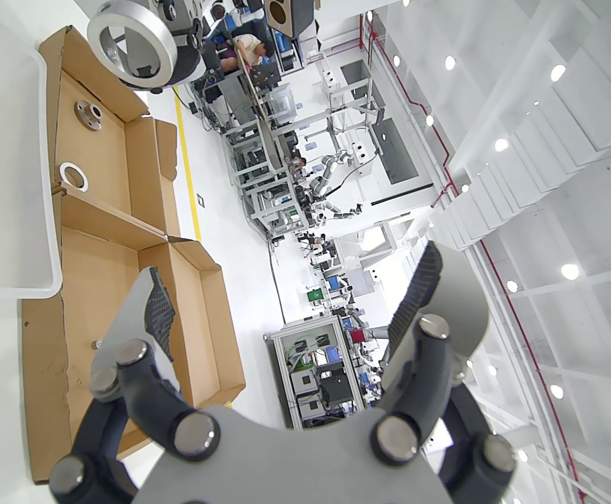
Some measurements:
The surface at <236, 68> lies at a distance from the surface at <332, 414> of about 4.61 m.
The surface at <481, 90> lies at a distance from the surface at <567, 385> of about 4.87 m.
The surface at <275, 337> lies at a distance from the surface at <287, 55> of about 4.12 m.
